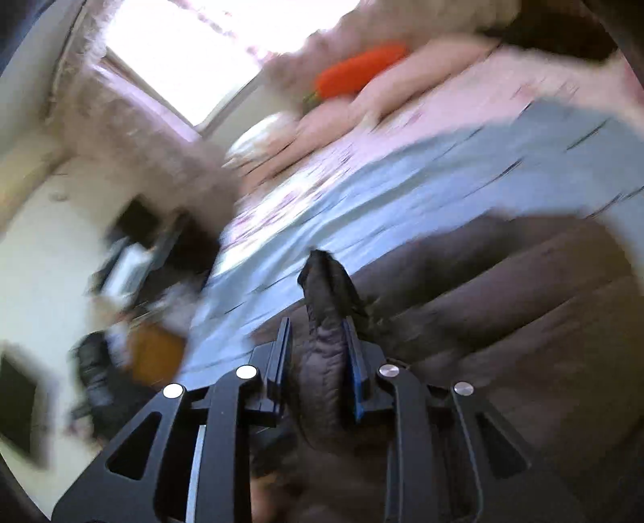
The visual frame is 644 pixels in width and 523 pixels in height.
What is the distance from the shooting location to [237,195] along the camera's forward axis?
1486mm

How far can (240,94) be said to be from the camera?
106.1 centimetres

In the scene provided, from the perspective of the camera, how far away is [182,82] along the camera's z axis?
3.293 feet

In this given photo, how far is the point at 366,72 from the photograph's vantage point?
81.2 cm

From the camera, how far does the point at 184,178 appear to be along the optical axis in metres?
1.338

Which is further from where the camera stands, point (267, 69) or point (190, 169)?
point (190, 169)

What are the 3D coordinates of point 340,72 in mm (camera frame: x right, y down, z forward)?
(97, -848, 850)

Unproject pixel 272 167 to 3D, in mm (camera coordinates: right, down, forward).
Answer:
(-200, -414, 997)

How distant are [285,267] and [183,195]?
130.7cm

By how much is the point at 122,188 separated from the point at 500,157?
7.030 feet

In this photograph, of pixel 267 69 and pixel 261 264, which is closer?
pixel 261 264

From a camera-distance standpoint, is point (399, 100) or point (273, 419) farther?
point (399, 100)

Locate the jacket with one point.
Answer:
(502, 302)

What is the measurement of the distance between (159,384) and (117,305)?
49.5 cm

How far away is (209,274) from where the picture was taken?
1.808 meters

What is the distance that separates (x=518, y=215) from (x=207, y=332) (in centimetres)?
77.7

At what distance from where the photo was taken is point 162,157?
1.220 metres

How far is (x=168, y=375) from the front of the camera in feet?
3.593
